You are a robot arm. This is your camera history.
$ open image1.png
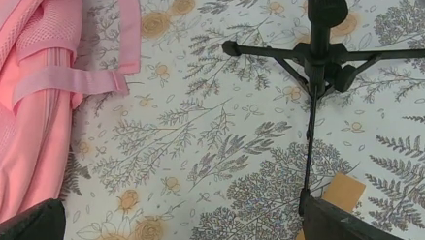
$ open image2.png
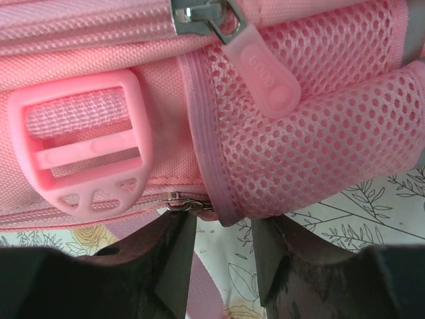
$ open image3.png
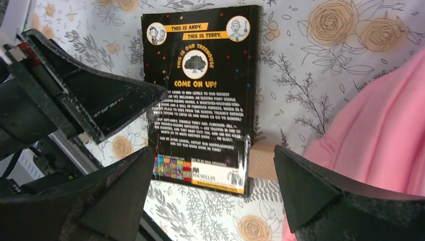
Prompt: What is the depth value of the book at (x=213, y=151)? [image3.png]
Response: The book at (x=213, y=151) appears at a camera distance of 24.3 centimeters.

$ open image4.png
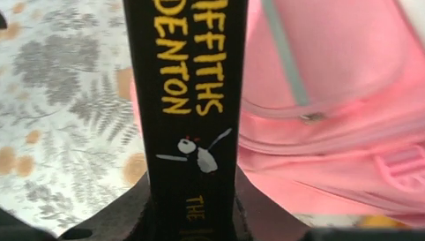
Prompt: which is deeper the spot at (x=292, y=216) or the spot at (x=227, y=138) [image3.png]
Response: Between the spot at (x=292, y=216) and the spot at (x=227, y=138), the object deeper in the scene is the spot at (x=227, y=138).

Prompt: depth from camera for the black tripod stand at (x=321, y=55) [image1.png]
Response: The range from the camera to the black tripod stand at (x=321, y=55) is 33.0 centimeters.

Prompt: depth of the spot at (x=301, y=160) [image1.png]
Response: From where the picture was taken, the spot at (x=301, y=160) is about 37.9 centimeters away.

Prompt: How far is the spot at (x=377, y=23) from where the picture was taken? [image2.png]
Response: The depth of the spot at (x=377, y=23) is 8.4 centimeters.

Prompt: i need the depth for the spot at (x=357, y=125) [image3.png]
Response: The spot at (x=357, y=125) lies at roughly 14.2 centimeters from the camera.

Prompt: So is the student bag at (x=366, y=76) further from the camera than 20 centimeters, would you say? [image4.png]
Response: Yes.

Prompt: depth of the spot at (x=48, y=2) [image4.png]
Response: The range from the camera to the spot at (x=48, y=2) is 55.3 centimeters.

